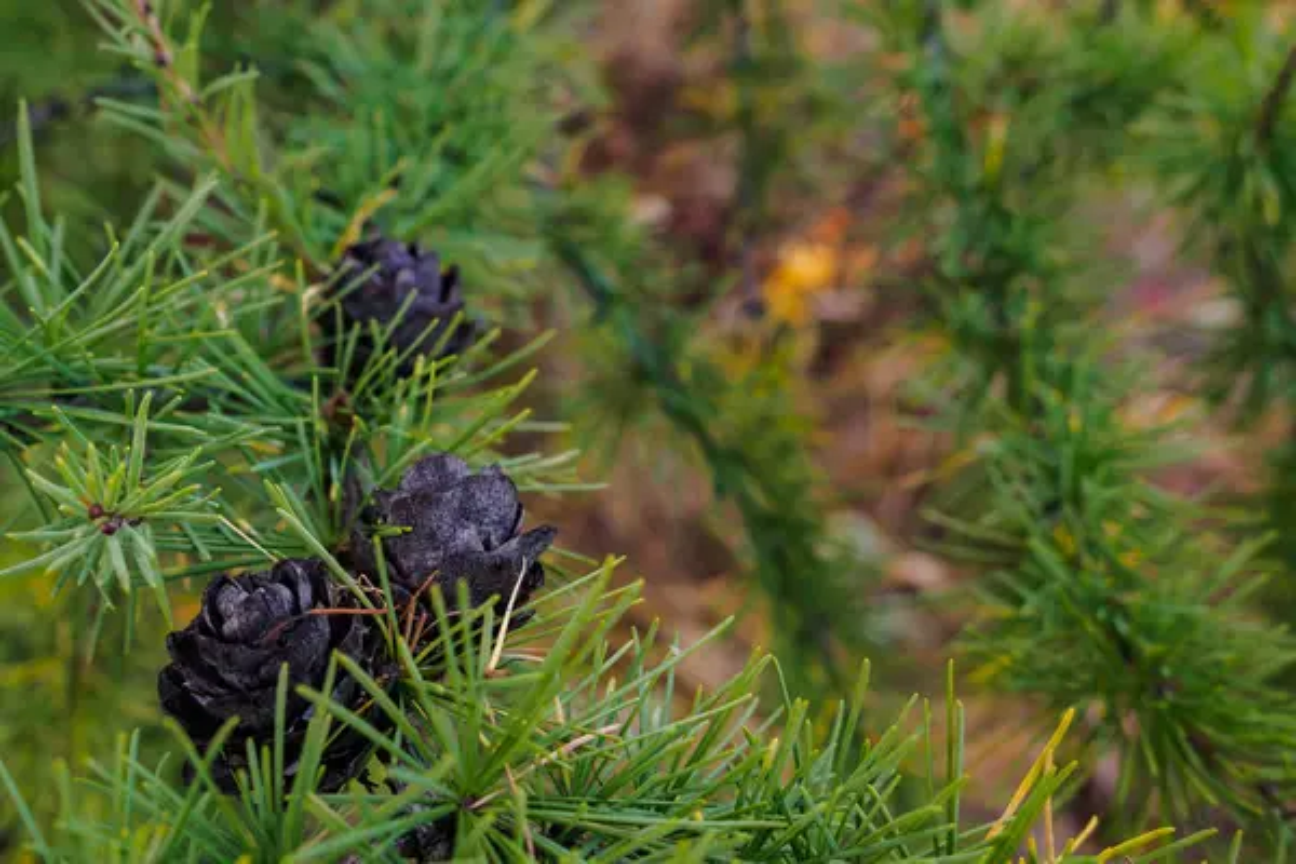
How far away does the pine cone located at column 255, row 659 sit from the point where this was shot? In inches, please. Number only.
6

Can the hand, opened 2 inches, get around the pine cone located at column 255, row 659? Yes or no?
yes

